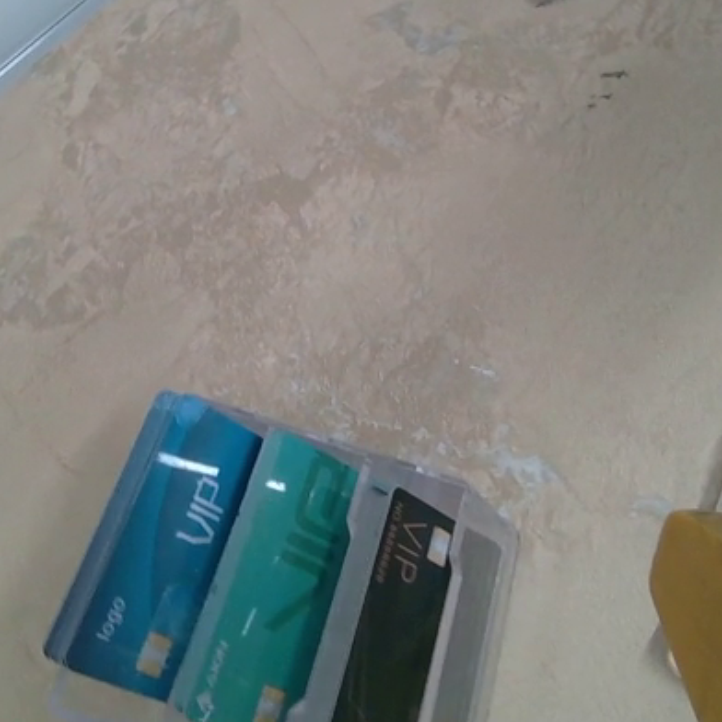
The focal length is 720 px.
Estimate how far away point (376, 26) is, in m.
0.43
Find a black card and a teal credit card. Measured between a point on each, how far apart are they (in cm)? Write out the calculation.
Black card: pixel (384, 687), depth ~ 20.5 cm
Teal credit card: pixel (256, 640), depth ~ 21.2 cm
Offset across the image ~ 3.8 cm
Depth offset = 21.2 - 20.5 = 0.7 cm
Total distance = sqrt(offset across the image**2 + depth offset**2) = sqrt(3.8**2 + 0.7**2) = 3.9 cm
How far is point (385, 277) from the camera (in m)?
0.33
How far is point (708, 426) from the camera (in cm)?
26.6
